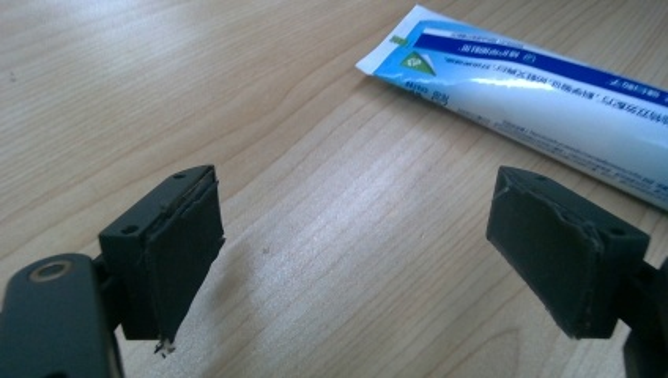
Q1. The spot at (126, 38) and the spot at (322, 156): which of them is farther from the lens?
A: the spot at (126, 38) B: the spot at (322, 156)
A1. A

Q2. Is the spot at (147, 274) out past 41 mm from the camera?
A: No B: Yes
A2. B

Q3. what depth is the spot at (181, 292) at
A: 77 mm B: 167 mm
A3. A

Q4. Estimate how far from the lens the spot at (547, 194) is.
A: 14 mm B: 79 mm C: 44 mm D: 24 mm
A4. B

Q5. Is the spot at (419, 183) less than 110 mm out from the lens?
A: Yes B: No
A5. B

